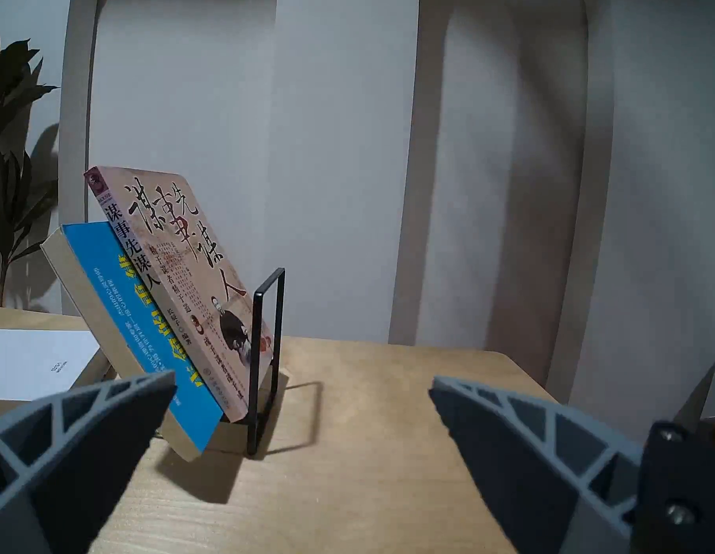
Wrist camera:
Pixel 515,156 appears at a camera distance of 1.58 meters.
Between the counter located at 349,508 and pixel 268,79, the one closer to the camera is the counter located at 349,508.
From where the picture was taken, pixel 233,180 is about 1.48 meters away.
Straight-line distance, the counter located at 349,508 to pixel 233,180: 1.42 meters.
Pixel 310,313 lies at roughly 1.44 meters from the camera.
